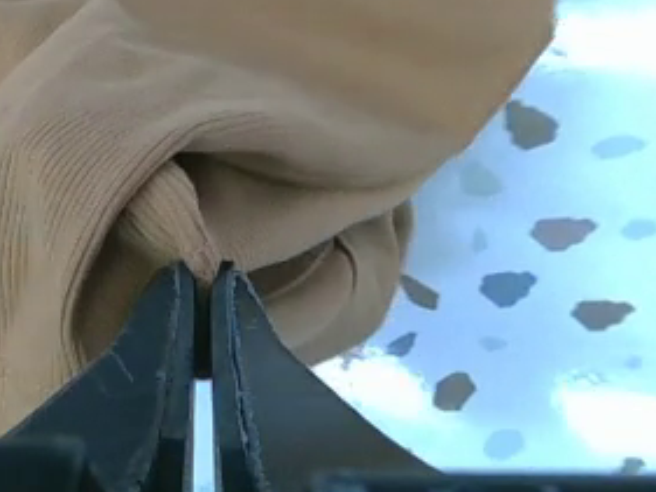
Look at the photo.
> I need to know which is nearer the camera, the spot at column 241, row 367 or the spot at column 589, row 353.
The spot at column 241, row 367 is the nearer one.
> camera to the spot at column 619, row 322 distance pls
Looks like 33.0 centimeters.
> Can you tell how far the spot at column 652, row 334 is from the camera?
33.0 centimeters, roughly.
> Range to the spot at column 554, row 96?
It's roughly 32.4 centimeters from the lens.
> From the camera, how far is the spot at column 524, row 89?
About 32.5 centimeters from the camera.
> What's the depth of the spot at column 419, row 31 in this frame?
It's about 30.1 centimeters away.
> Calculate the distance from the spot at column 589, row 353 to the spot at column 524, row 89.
Best guess: 9.4 centimeters.
